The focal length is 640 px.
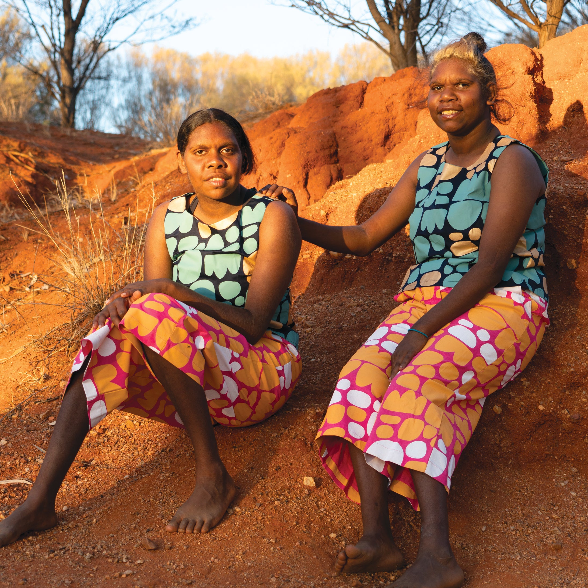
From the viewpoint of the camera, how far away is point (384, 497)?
6.72ft

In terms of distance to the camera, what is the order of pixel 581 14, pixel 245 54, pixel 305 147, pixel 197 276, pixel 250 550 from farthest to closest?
pixel 245 54, pixel 581 14, pixel 305 147, pixel 197 276, pixel 250 550

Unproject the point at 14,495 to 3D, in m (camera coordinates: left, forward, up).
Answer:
(1.07, 2.42, -0.77)

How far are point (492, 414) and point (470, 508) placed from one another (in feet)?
1.40

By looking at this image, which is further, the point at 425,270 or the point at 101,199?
the point at 101,199

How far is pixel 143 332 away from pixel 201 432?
40 centimetres

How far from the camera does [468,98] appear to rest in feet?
8.10

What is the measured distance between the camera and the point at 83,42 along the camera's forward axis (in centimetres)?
1244

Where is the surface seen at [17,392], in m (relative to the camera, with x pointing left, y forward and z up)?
(1.45, 3.32, -0.52)

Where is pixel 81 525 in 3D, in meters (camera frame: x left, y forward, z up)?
(0.73, 2.18, -0.80)

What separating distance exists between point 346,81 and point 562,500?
13.0 metres

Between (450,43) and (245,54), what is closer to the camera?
(450,43)

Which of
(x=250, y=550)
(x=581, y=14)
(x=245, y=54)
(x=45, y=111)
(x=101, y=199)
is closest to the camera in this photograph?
(x=250, y=550)

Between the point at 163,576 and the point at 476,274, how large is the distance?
1.44 m

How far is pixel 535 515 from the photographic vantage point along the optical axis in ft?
7.64

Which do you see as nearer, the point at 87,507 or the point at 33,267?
the point at 87,507

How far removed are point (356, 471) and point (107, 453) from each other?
117cm

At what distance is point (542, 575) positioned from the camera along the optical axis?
6.56 ft

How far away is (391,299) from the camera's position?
11.0ft

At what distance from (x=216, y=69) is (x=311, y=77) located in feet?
15.5

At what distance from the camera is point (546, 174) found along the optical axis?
2.56 meters

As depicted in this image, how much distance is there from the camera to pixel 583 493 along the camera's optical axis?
2.45m

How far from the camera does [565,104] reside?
12.5 ft
